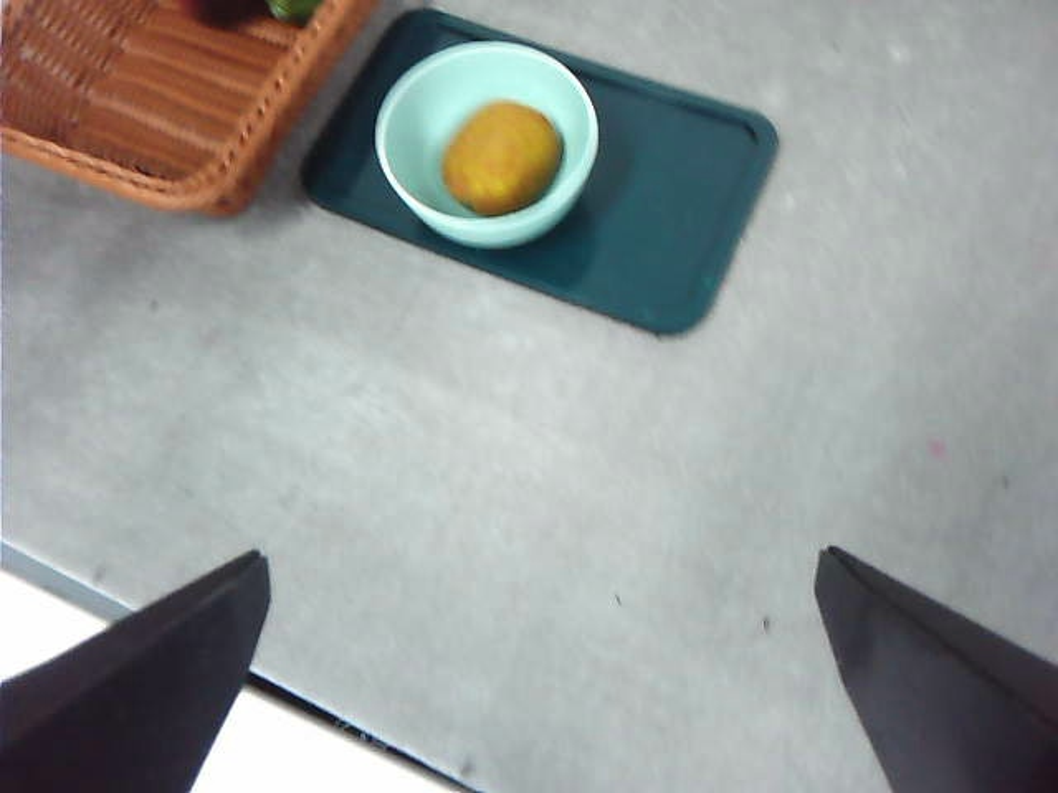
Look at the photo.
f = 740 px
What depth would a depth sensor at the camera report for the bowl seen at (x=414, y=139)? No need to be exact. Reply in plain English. About 43 cm.
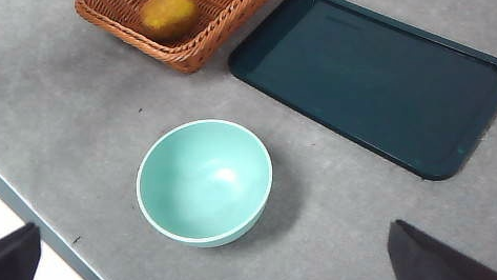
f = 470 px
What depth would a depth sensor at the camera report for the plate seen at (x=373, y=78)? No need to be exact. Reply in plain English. About 50 cm.
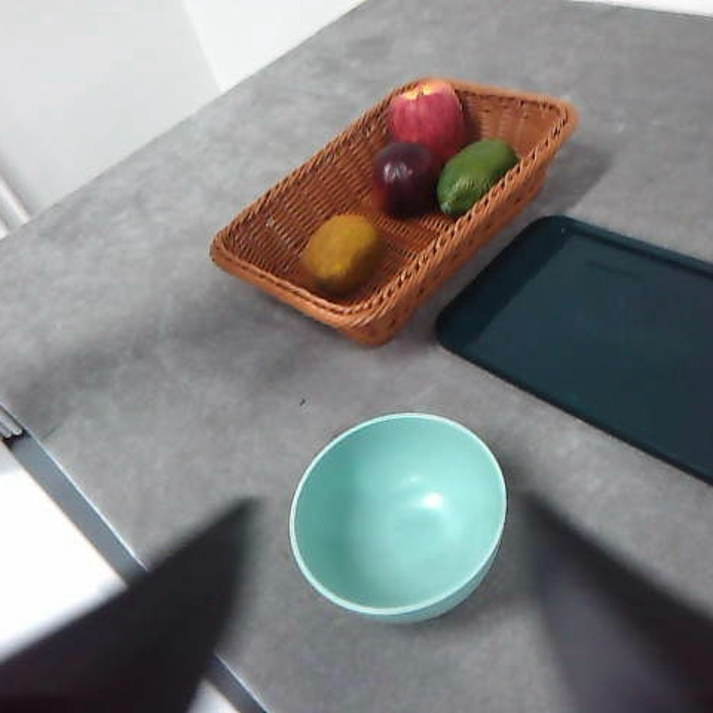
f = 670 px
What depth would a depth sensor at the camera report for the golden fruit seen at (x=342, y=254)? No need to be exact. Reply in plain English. About 51 cm.
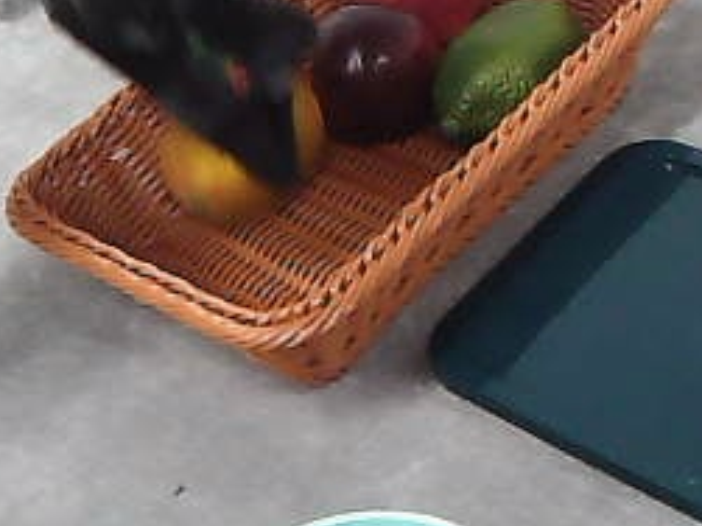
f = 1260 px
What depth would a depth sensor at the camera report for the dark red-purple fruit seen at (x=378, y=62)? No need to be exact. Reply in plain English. About 56 cm.
